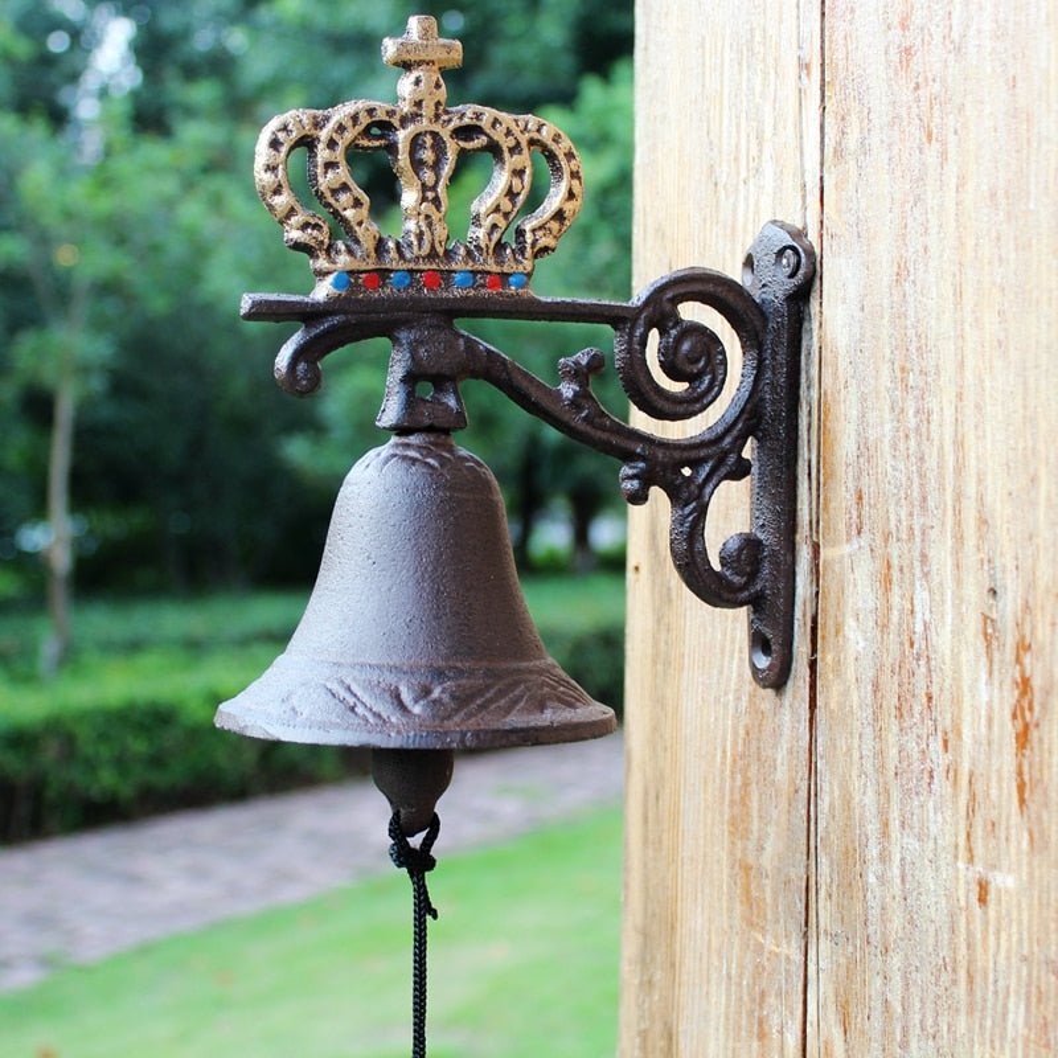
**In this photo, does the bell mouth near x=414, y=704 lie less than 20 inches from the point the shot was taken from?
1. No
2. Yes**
1

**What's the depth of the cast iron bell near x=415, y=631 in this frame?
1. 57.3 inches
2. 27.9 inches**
2

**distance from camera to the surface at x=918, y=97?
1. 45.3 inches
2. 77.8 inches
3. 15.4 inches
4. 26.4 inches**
4

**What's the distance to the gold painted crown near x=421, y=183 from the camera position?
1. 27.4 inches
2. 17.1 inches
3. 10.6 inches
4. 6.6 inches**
1

